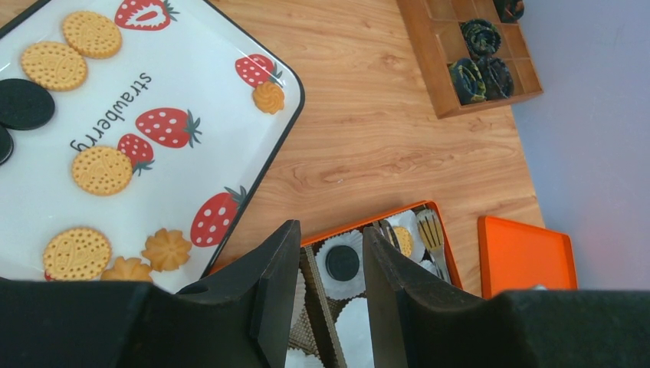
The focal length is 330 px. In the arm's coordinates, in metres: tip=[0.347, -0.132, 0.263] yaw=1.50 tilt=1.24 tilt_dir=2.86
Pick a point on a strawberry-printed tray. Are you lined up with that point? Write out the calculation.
Strawberry-printed tray: pixel (161, 105)
Where the gripper would land if it went straight down: (213, 263)
Error right in the image ~ -0.077 m
Error up in the image ~ 0.163 m
Image right, in the arm's axes = (cos(yaw), sin(yaw)) = (cos(1.50), sin(1.50)) = (0.071, 0.997)
Image up, in the arm's axes = (-sin(yaw), cos(yaw)) = (-0.997, 0.071)
Move = error right * image right + error up * image up = -0.077 * (0.071, 0.997) + 0.163 * (-0.997, 0.071) = (-0.168, -0.065) m
Target = tip + move = (0.347, -0.132) + (-0.168, -0.065) = (0.179, -0.197) m
Length of the move = sqrt((-0.168)**2 + (-0.065)**2) = 0.180 m
Lined up (within 0.02 m)? 0.180 >= 0.02, so no
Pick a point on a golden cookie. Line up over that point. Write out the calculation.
Golden cookie: pixel (53, 64)
Where the gripper would land if it went straight down: (213, 263)
Error right in the image ~ -0.172 m
Error up in the image ~ 0.171 m
Image right, in the arm's axes = (cos(yaw), sin(yaw)) = (cos(1.50), sin(1.50)) = (0.071, 0.997)
Image up, in the arm's axes = (-sin(yaw), cos(yaw)) = (-0.997, 0.071)
Move = error right * image right + error up * image up = -0.172 * (0.071, 0.997) + 0.171 * (-0.997, 0.071) = (-0.183, -0.159) m
Target = tip + move = (0.347, -0.132) + (-0.183, -0.159) = (0.164, -0.291) m
Length of the move = sqrt((-0.183)**2 + (-0.159)**2) = 0.242 m
Lined up to begin with (within 0.02 m)? 0.242 >= 0.02, so no
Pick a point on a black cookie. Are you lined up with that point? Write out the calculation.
Black cookie: pixel (25, 99)
Where the gripper would land if it went straight down: (213, 263)
Error right in the image ~ -0.182 m
Error up in the image ~ 0.130 m
Image right, in the arm's axes = (cos(yaw), sin(yaw)) = (cos(1.50), sin(1.50)) = (0.071, 0.997)
Image up, in the arm's axes = (-sin(yaw), cos(yaw)) = (-0.997, 0.071)
Move = error right * image right + error up * image up = -0.182 * (0.071, 0.997) + 0.130 * (-0.997, 0.071) = (-0.143, -0.172) m
Target = tip + move = (0.347, -0.132) + (-0.143, -0.172) = (0.204, -0.304) m
Length of the move = sqrt((-0.143)**2 + (-0.172)**2) = 0.224 m
Lined up (within 0.02 m)? 0.224 >= 0.02, so no
